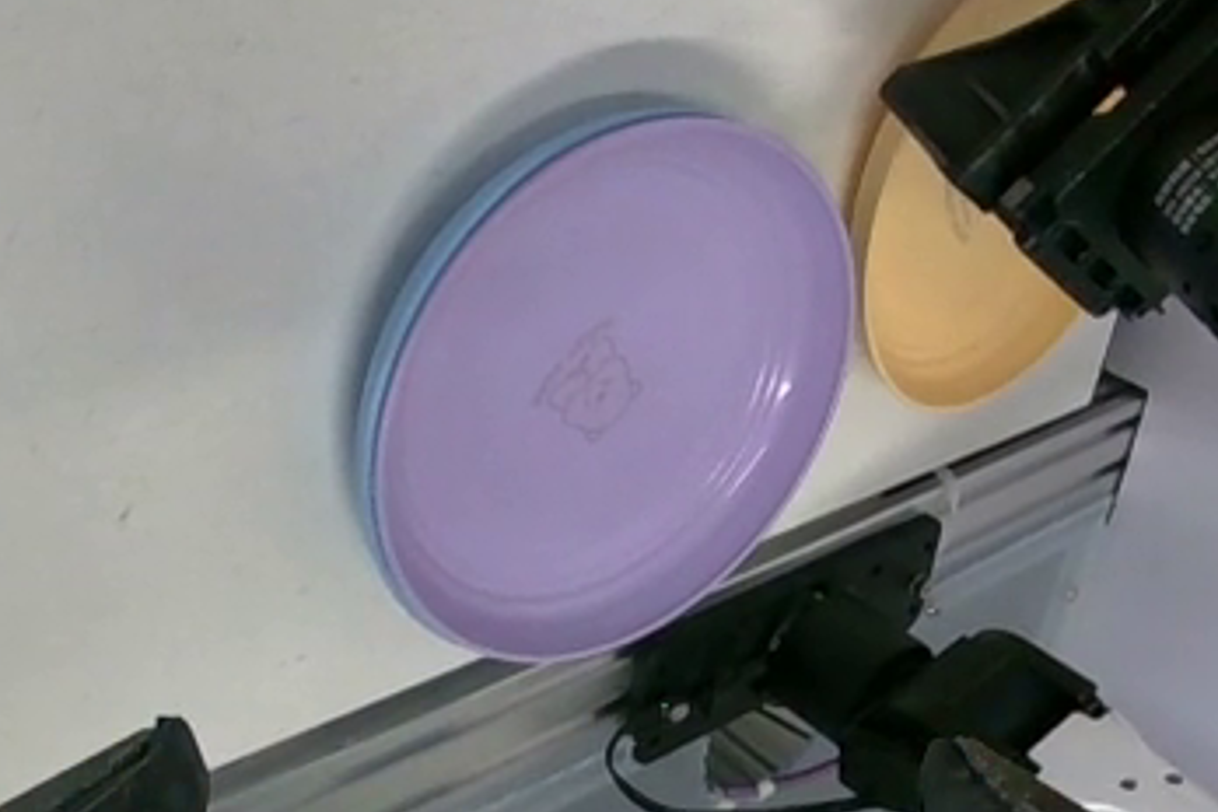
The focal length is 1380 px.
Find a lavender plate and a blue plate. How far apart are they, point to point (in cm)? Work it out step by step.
Lavender plate: at (610, 379), depth ≈ 48.9 cm
Blue plate: at (379, 407), depth ≈ 41.1 cm
Offset across the image ≈ 7.2 cm
Depth offset = 48.9 - 41.1 = 7.8 cm
Straight-line distance = √(offset across the image² + depth offset²) = √(7.2² + 7.8²) = 10.6 cm
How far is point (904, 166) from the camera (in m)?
0.541
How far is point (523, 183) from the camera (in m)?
0.403
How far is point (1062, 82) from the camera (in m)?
0.395
